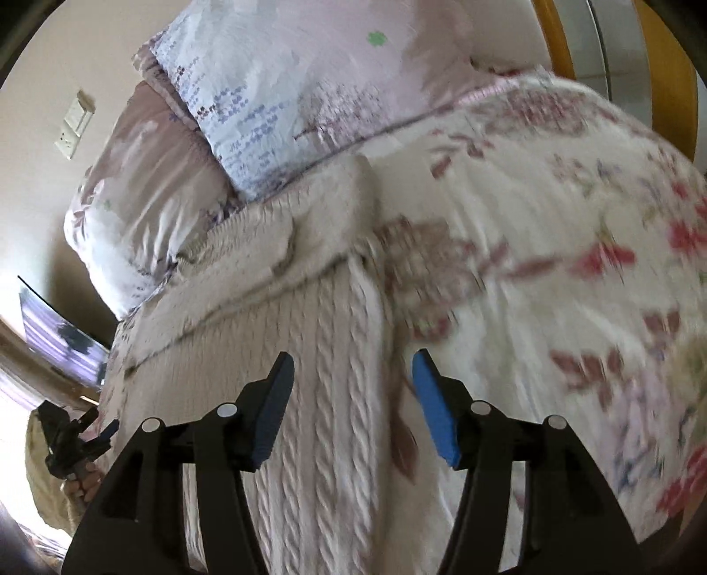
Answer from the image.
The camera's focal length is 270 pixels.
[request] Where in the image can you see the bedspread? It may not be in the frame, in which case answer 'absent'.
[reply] x=553, y=229
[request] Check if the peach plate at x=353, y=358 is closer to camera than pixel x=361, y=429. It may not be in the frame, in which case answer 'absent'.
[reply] absent
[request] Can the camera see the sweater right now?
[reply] Yes.
